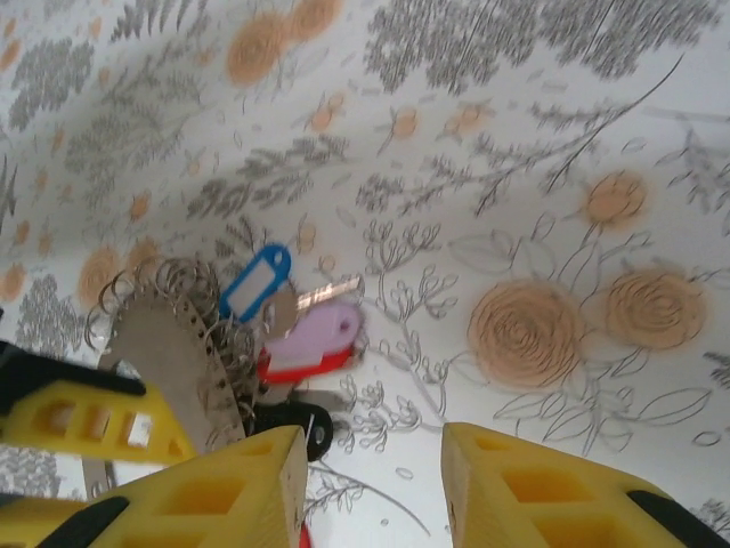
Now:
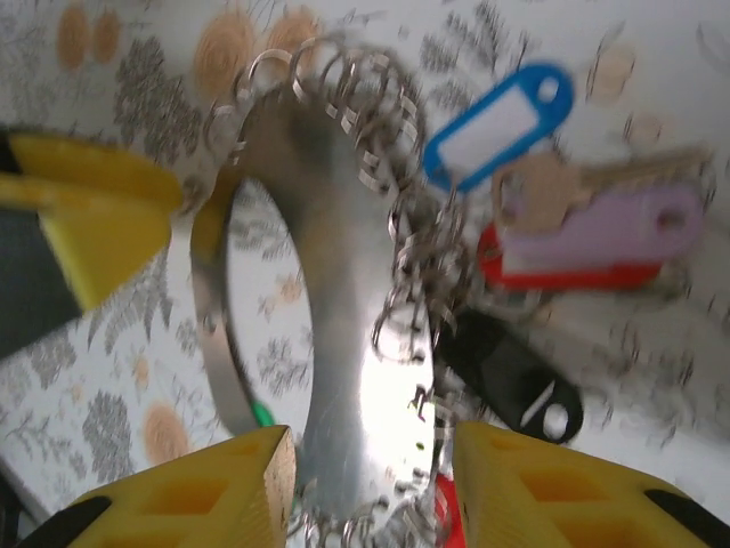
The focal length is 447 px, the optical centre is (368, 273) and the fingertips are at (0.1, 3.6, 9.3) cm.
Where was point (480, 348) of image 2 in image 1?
[273, 417]
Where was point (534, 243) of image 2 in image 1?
[282, 346]
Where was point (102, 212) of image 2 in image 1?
out of view
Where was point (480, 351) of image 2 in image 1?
[273, 418]
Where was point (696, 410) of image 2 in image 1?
[392, 415]
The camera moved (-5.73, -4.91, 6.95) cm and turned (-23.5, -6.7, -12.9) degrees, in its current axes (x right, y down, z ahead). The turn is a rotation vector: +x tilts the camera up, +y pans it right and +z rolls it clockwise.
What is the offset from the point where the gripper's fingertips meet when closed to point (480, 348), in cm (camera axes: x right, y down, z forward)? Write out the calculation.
Match in image 1: (273, 417)
Lens distortion: small
Corrected for the turn = (273, 417) rotated by (23.5, 6.7, 12.9) degrees = (321, 212)
Shift in x = 321 - 480 = -159 px
Pixels from centre = 321 - 368 = -47 px
Depth = (focal length * move right - pixels from centre * move ahead) / shift = (447 * (-5.73) - (-47) * 6.95) / (-159) = (-2561.31 - (-326.65)) / (-159) = -2234.66 / (-159) = 14.1 cm
Right of the camera = (x - centre x) * depth / focal length = (480 - 368) * 14.1 / 447 = 3.5 cm
Down from the camera = (y - centre y) * depth / focal length = (348 - 273) * 14.1 / 447 = 2.4 cm
From the fingertips = (right, down, depth) - fingertips = (3.5, 2.4, 14.1) - (0.1, 3.6, 9.3) = (3.4, -1.2, 4.8) cm
Between the fingers? no
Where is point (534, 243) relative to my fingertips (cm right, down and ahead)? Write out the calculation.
Match in image 1: (282, 346)
Lens distortion: small
Corrected for the turn = (282, 346) rotated by (23.5, 6.7, 12.9) degrees = (341, 146)
Shift in x = 341 - 534 = -193 px
Pixels from centre = 341 - 368 = -27 px
Depth = (focal length * move right - pixels from centre * move ahead) / shift = (447 * (-5.73) - (-27) * 6.95) / (-193) = (-2561.31 - (-187.65)) / (-193) = -2373.66 / (-193) = 12.3 cm
Right of the camera = (x - centre x) * depth / focal length = (534 - 368) * 12.3 / 447 = 4.6 cm
Down from the camera = (y - centre y) * depth / focal length = (243 - 273) * 12.3 / 447 = -0.8 cm
From the fingertips = (right, down, depth) - fingertips = (4.6, -0.8, 12.3) - (0.1, 3.6, 9.3) = (4.5, -4.4, 3.0) cm
Between the fingers? no
